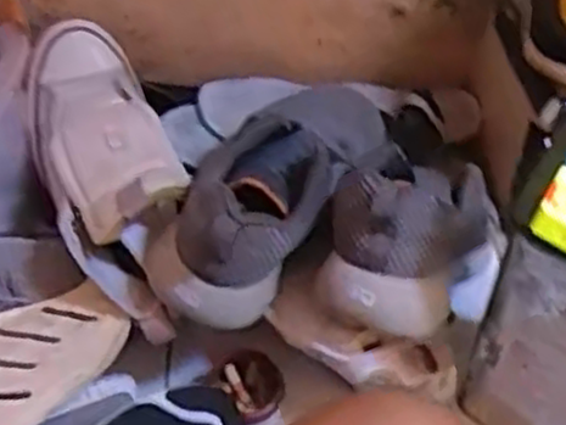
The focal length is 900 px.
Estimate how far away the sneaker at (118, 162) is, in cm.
71.4
